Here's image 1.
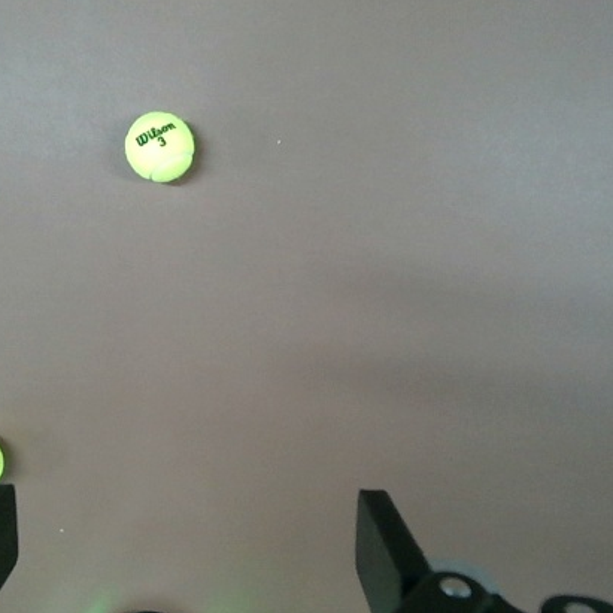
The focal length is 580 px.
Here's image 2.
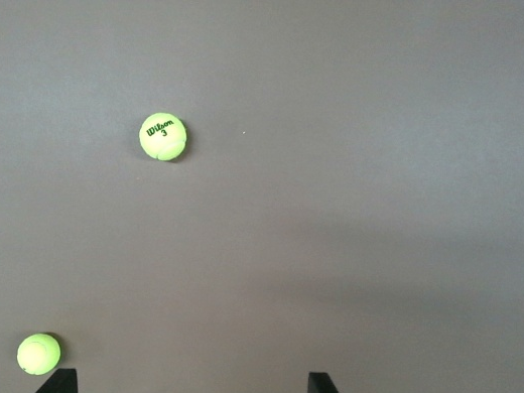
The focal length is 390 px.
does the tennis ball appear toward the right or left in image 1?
Left
